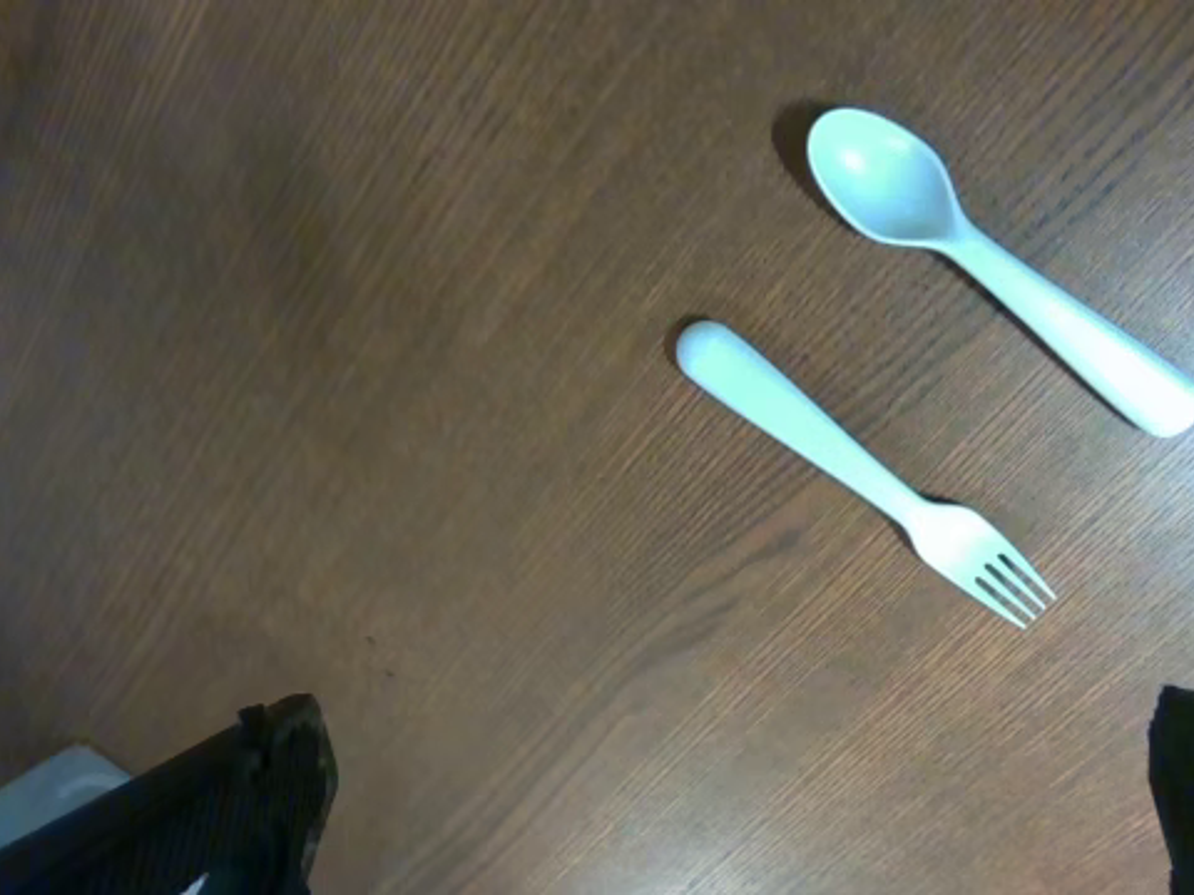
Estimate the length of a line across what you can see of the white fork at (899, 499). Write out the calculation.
Actual span ≈ 16.7 cm
Edges: (682, 336), (1044, 608)
Apparent span = sqrt((1044 - 682)^2 + (608 - 336)^2) = 453 px
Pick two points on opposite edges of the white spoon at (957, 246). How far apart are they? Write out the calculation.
Actual span ≈ 15.7 cm
Edges: (819, 123), (1170, 436)
Apparent span = sqrt((1170 - 819)^2 + (436 - 123)^2) = 470 px
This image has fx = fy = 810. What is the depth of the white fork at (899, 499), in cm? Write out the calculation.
Distance = focal length * actual span / apparent span = 810 * 16.7 / 453 = 29.9 cm
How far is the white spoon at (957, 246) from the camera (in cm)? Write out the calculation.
Distance = focal length * actual span / apparent span = 810 * 15.7 / 470 = 27.1 cm
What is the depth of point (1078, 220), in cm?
26.3
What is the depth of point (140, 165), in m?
0.290
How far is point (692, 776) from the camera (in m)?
0.336
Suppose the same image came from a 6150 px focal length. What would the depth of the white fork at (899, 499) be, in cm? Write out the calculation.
Distance = focal length * actual span / apparent span = 6150 * 16.7 / 453 = 226.7 cm
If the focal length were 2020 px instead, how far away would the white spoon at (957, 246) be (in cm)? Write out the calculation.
Distance = focal length * actual span / apparent span = 2020 * 15.7 / 470 = 67.5 cm
